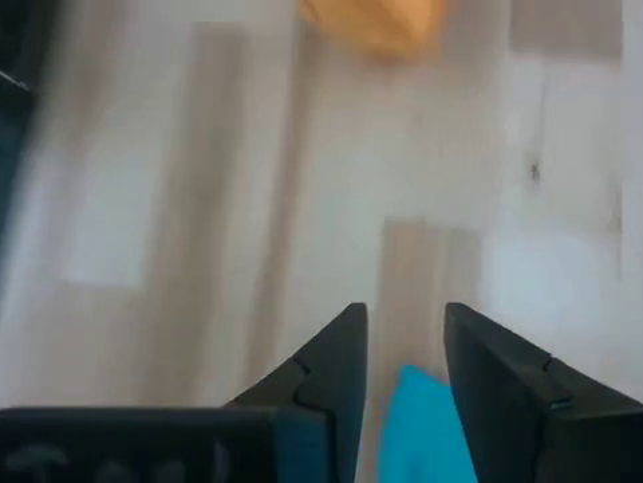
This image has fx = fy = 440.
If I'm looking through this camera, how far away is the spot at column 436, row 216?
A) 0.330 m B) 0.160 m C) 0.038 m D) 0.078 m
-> B
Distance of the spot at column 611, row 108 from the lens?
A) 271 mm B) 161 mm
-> B
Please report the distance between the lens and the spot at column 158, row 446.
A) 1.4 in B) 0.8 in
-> A
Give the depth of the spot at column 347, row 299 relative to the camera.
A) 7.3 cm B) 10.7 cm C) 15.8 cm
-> C
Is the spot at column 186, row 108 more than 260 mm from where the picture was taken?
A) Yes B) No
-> B
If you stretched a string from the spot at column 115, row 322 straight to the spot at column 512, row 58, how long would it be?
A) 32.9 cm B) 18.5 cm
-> B
